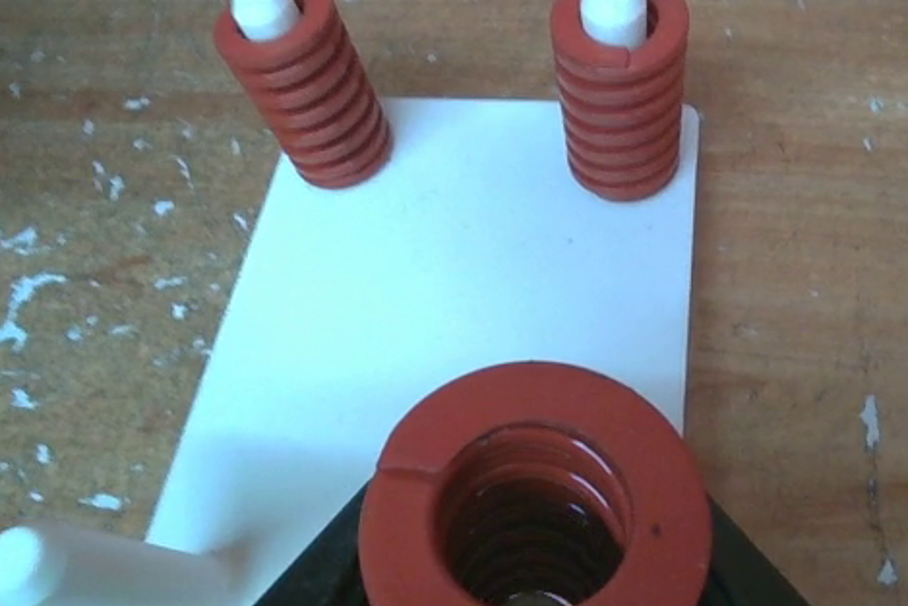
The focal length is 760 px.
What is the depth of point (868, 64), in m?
0.227
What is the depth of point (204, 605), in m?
0.151
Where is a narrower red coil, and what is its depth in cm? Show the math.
Position in the image: (306, 82)
Edges: (262, 114), (355, 52)
Size in pixels = sqrt((355 - 262)^2 + (114 - 52)^2) = 112 px
Actual size ≈ 2.7 cm
Depth = focal length * actual size / size in pixels = 760 * 2.7 / 112 = 18.3 cm
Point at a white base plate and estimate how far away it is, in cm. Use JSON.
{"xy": [469, 260], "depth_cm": 19.5}
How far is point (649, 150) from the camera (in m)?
0.177
